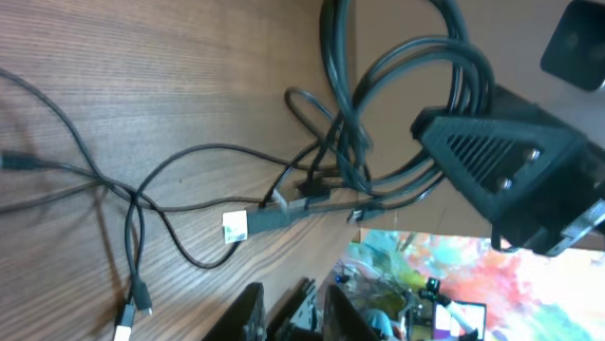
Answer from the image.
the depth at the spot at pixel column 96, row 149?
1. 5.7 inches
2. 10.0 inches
2
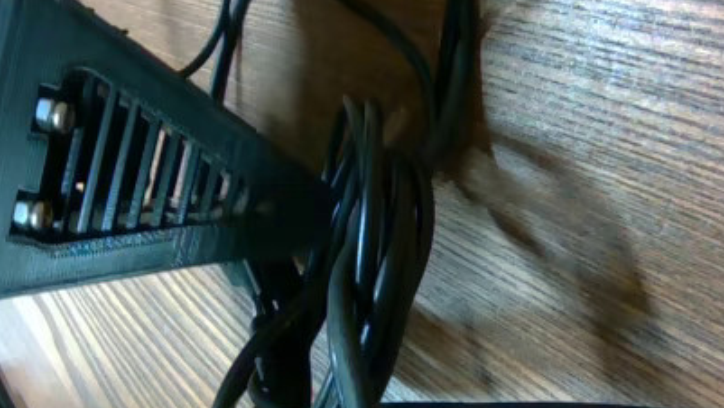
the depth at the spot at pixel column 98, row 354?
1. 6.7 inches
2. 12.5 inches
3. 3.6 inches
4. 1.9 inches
2
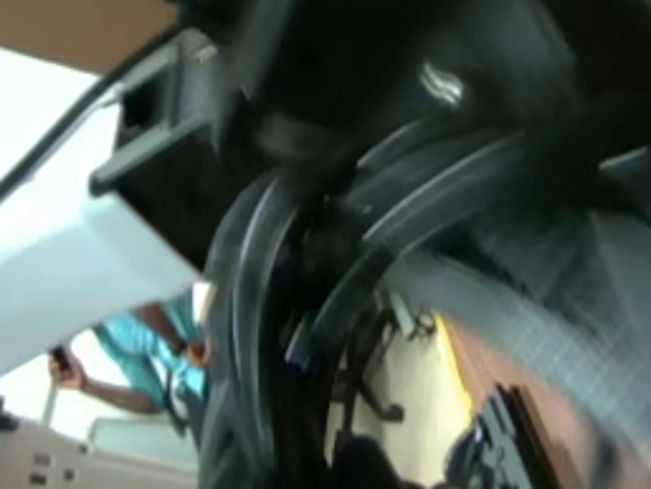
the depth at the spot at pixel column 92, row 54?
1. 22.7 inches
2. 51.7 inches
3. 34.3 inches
3
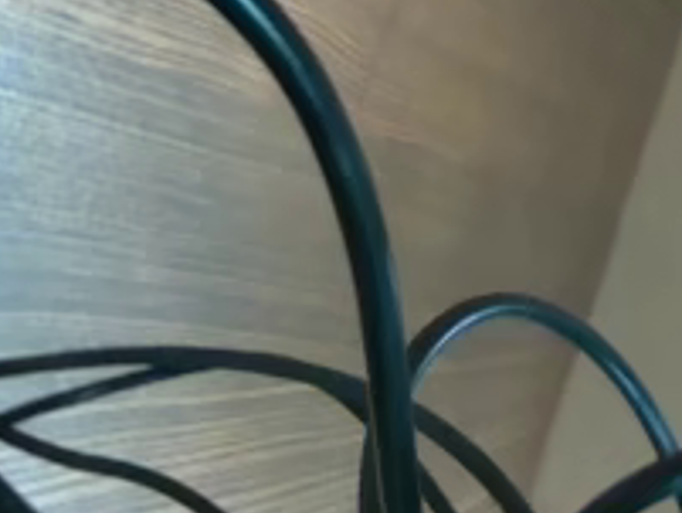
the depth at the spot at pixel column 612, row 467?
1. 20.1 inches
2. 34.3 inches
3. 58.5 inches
2
